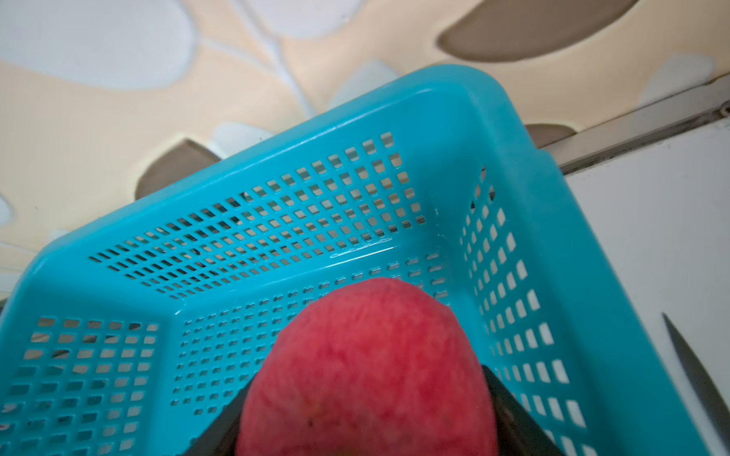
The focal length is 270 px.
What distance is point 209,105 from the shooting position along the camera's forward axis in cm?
15.0

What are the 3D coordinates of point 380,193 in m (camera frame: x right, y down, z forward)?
(0.010, -0.021, 0.178)

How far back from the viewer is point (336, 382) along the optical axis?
66 mm

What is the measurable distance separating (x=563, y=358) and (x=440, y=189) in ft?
0.351

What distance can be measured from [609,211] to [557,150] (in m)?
0.057

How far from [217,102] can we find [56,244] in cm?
17.0

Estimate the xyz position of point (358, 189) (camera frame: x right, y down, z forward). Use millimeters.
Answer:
(-4, -23, 172)

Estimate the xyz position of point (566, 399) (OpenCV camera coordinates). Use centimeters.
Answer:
(6.4, 5.1, 8.6)

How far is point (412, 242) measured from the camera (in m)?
0.208

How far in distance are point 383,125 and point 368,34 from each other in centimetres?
4.1

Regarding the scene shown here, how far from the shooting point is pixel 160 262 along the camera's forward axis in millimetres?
211

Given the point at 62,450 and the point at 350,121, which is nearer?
the point at 350,121

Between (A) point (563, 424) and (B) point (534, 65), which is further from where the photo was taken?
(B) point (534, 65)

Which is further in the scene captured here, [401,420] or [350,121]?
[350,121]

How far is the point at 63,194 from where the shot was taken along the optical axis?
0.184 m

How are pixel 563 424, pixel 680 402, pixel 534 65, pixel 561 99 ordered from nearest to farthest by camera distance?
pixel 680 402 < pixel 563 424 < pixel 534 65 < pixel 561 99

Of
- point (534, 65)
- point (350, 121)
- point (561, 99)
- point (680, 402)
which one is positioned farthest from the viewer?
point (561, 99)

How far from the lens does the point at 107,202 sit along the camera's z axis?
7.71 inches

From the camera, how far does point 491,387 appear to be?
87mm

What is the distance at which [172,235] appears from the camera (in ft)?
0.623

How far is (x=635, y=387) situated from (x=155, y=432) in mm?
318

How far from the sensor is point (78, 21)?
113mm

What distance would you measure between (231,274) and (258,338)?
0.056m
